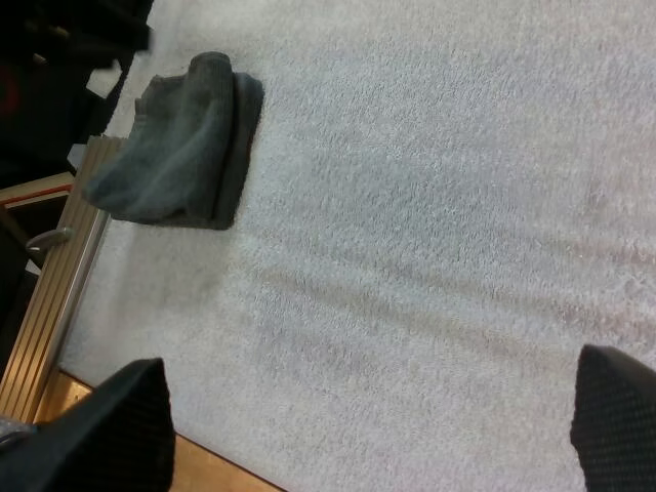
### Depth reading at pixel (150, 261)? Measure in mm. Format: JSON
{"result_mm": 626}

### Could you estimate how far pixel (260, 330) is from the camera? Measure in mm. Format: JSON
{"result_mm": 509}

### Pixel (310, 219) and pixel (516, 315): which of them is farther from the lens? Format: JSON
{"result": "pixel (310, 219)"}

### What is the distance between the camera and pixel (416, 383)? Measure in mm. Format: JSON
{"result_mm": 412}

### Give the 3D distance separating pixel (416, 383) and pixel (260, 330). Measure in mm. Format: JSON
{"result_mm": 152}

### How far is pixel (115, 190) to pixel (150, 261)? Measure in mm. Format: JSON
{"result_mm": 81}

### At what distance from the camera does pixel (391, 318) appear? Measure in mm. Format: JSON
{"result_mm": 438}

